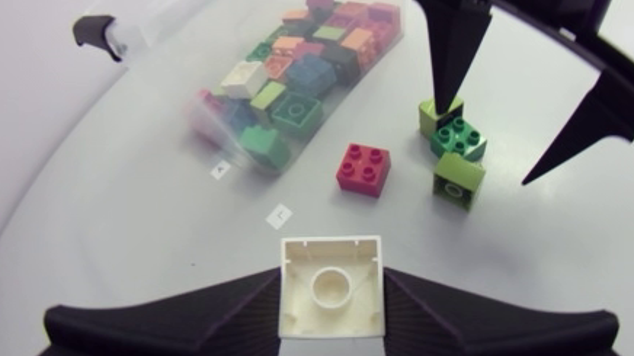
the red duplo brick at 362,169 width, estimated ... 35 millimeters
